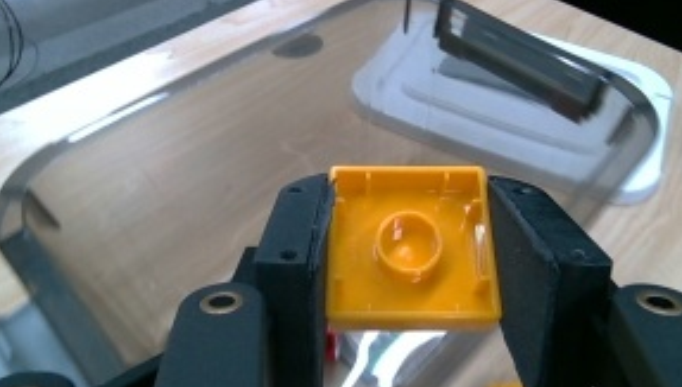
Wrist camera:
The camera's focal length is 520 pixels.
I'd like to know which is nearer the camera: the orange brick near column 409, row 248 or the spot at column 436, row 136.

The orange brick near column 409, row 248.

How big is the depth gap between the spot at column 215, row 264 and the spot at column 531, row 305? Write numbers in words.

Twenty-three centimetres.

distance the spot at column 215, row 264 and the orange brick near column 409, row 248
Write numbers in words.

Twenty-two centimetres.

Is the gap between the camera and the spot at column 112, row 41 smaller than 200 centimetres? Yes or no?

Yes.

